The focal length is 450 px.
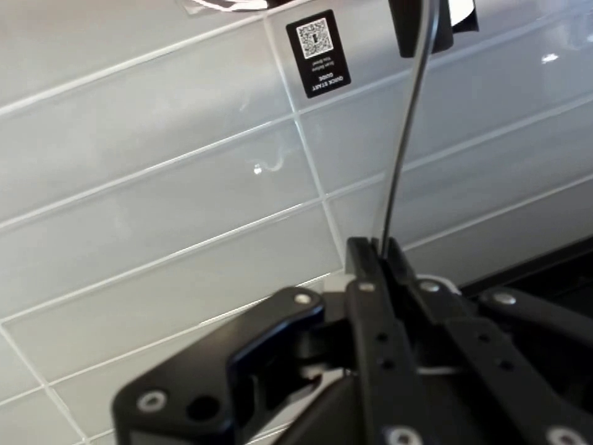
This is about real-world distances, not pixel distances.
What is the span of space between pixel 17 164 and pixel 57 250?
101 mm

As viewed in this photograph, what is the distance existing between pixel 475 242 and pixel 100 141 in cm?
46.5

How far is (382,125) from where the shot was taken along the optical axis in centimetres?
51.2

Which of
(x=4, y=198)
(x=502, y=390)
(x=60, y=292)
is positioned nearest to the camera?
(x=502, y=390)

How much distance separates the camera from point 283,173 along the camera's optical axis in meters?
0.51

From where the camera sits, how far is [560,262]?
603 mm

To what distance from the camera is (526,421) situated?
0.239ft

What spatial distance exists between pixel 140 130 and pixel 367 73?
0.25 m

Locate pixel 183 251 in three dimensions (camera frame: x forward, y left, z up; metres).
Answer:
(0.525, 0.131, -0.034)

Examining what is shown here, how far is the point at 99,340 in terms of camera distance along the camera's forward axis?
54.8cm

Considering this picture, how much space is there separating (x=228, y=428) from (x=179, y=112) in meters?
0.42

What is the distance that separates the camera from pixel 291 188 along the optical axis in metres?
0.52

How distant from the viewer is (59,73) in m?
0.43

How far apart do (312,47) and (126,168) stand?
232 millimetres

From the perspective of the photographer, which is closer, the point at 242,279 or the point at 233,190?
the point at 233,190

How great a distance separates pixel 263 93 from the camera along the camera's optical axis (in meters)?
0.47

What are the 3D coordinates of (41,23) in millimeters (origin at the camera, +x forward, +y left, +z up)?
(413, 235, 183)

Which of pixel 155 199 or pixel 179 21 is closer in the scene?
pixel 179 21

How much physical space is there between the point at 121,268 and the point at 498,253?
18.75 inches

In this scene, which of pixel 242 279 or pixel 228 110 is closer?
pixel 228 110

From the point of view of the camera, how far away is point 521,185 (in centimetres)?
57.3

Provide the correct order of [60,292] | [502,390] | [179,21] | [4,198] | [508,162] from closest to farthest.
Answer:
[502,390] → [179,21] → [4,198] → [60,292] → [508,162]

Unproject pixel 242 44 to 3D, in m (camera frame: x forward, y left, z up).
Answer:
(0.453, 0.054, 0.178)
